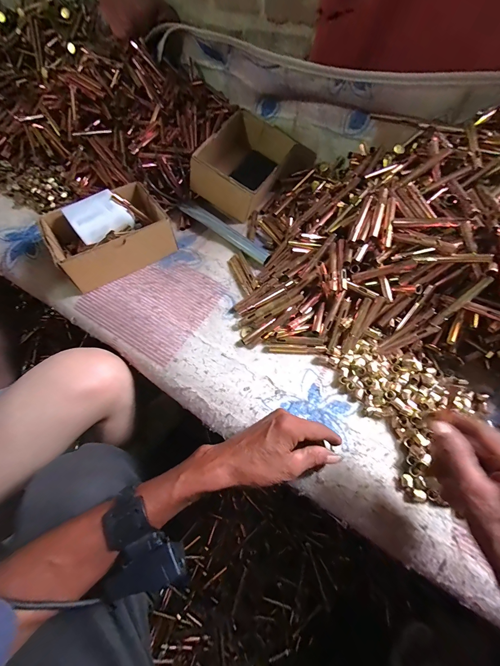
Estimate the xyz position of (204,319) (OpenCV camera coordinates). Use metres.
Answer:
(-0.074, -0.021, 0.455)

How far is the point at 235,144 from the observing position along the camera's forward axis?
56.5 centimetres

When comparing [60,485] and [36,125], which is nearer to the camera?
[60,485]

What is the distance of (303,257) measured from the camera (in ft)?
1.511

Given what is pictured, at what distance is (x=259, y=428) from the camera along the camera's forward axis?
12.15 inches

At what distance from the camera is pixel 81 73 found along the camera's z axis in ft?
1.855

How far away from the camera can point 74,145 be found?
0.595m

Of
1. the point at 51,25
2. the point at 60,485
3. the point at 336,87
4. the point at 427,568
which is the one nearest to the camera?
the point at 427,568

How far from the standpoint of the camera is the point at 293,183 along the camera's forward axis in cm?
61.3

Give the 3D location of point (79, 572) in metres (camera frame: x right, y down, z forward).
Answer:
(-0.160, 0.225, 0.265)

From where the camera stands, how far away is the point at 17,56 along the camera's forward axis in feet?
2.140

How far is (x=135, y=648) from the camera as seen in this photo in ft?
1.071

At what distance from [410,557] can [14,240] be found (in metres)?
0.756

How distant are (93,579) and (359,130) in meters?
0.816

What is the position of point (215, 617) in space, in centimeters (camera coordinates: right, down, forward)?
(-7.3, 60.8, 60.3)

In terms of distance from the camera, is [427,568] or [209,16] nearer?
[427,568]

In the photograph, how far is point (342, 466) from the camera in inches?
13.52

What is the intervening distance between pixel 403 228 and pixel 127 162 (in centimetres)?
53.3

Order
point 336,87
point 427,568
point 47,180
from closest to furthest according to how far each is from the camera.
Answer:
point 427,568 < point 336,87 < point 47,180

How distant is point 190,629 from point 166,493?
57.4cm

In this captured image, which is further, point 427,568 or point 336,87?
point 336,87

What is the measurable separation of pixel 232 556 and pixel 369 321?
0.586 m

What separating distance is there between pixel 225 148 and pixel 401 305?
1.449ft
